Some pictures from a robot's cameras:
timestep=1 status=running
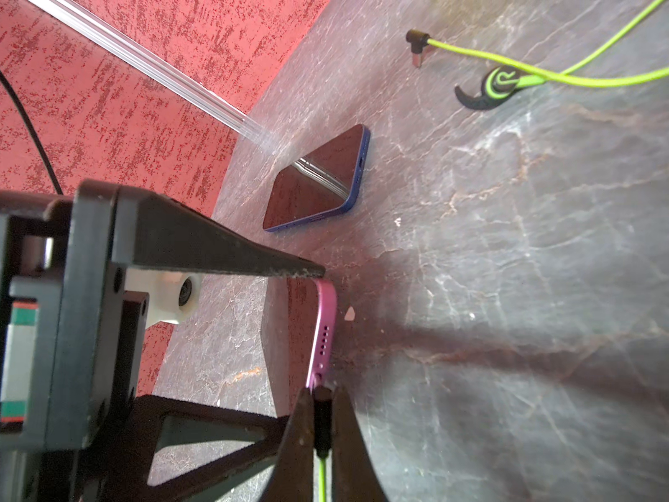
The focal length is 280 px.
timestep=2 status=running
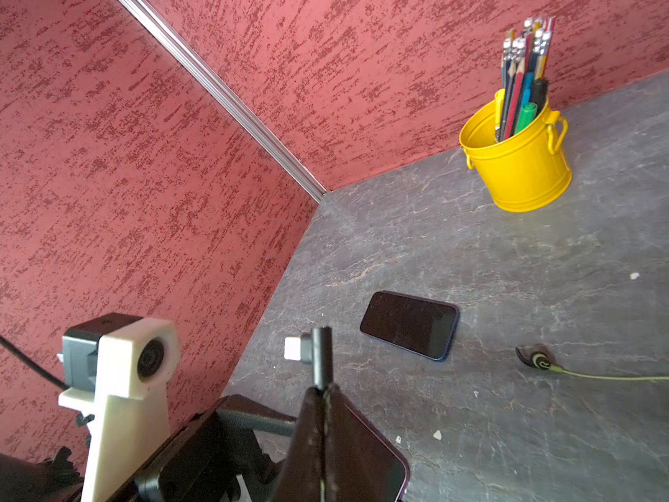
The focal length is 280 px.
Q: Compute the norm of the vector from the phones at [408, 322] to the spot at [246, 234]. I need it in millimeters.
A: 517 mm.
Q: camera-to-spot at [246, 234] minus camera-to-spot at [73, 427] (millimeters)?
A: 253 mm.
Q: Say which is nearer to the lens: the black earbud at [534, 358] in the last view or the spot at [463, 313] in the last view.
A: The black earbud at [534, 358] in the last view.
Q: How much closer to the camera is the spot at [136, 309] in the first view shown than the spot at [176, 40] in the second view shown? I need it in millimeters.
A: 530 mm.
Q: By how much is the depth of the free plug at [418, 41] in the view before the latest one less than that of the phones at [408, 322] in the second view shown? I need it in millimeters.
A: 225 mm.
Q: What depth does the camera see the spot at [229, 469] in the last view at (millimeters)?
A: 193 mm.
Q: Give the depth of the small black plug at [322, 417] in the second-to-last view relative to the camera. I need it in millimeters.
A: 87 mm.
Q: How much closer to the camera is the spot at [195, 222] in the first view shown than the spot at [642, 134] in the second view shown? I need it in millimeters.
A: 269 mm.
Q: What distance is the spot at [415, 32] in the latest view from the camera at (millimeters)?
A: 460 mm.
